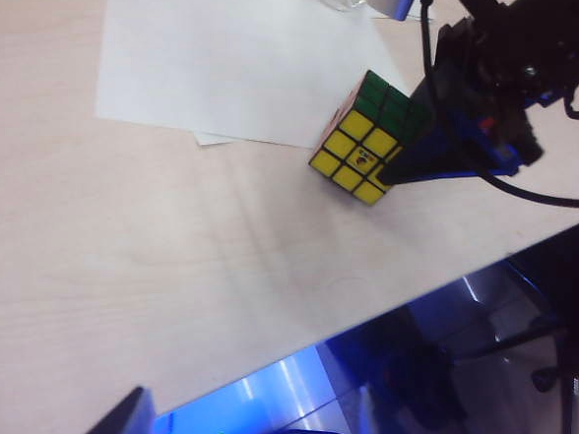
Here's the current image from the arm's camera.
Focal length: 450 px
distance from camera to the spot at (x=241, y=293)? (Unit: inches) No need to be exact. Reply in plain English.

Close to 11 inches.

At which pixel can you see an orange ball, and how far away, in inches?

I don't see any orange ball in this image.

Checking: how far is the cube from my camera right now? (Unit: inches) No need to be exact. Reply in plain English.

It's 12 inches away.

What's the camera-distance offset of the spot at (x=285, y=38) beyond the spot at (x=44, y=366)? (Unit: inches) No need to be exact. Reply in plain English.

The spot at (x=285, y=38) is 6 inches farther back.

